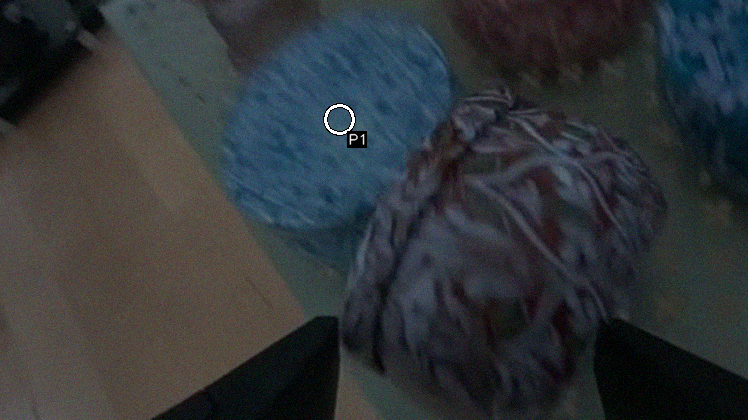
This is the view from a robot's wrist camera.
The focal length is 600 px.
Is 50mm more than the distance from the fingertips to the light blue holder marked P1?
No.

